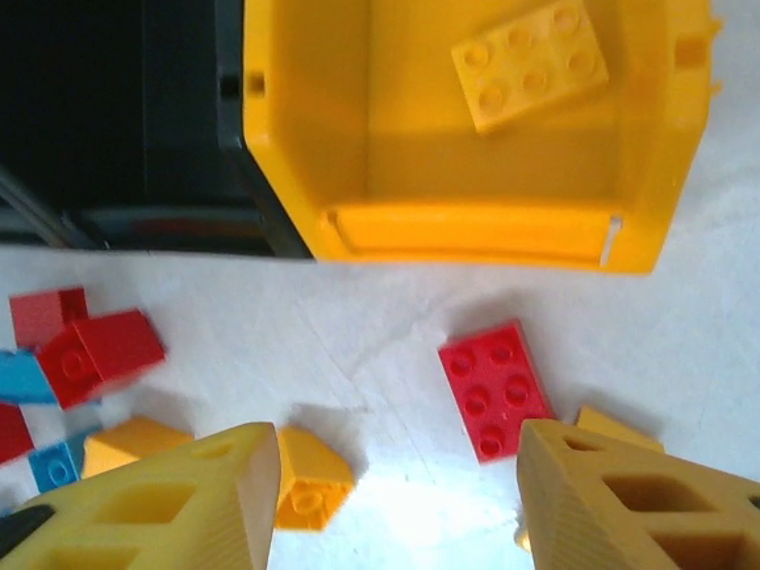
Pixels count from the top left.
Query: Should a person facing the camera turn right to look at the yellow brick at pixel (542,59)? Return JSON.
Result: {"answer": "no"}
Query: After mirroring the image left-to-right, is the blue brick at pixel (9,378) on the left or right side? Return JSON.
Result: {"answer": "right"}
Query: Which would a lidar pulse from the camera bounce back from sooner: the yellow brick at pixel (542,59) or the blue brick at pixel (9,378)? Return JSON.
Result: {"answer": "the yellow brick"}
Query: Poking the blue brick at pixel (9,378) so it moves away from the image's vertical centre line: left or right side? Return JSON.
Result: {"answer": "right"}
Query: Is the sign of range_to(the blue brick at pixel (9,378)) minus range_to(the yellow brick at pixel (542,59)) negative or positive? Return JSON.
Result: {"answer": "positive"}
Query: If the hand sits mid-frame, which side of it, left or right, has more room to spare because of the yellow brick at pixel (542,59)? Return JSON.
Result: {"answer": "left"}
